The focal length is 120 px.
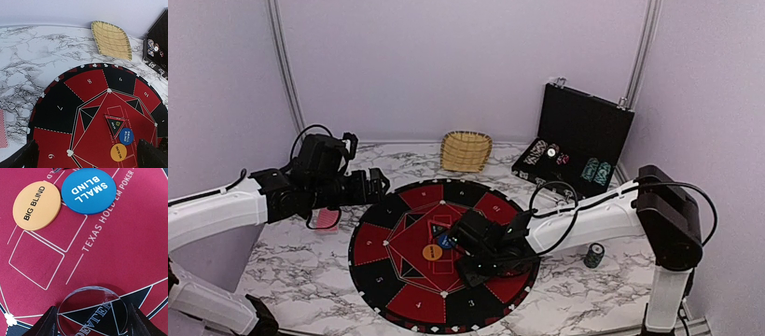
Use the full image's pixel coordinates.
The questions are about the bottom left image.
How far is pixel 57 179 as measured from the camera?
100 mm

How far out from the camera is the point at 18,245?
100 mm

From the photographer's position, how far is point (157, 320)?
0.091 metres

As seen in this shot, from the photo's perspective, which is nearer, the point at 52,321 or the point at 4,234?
the point at 52,321

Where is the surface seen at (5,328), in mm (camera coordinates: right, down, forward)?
(-90, 85, 98)

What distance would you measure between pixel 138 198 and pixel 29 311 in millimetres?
146

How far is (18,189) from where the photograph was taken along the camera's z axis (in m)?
0.102

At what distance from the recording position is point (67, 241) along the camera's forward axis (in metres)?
0.098

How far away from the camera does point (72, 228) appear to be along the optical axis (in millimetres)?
98

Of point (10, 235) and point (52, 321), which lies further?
point (10, 235)

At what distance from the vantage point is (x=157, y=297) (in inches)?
3.61

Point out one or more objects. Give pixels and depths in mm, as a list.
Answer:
- mat (139, 238): 95 mm
- dealer disc (92, 311): 91 mm

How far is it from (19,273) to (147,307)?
121mm

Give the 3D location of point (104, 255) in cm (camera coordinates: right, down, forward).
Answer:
(1.6, 0.3, 9.6)

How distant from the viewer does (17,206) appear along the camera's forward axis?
0.098 metres

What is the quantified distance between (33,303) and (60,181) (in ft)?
0.377

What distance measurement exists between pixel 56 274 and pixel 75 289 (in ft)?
0.062
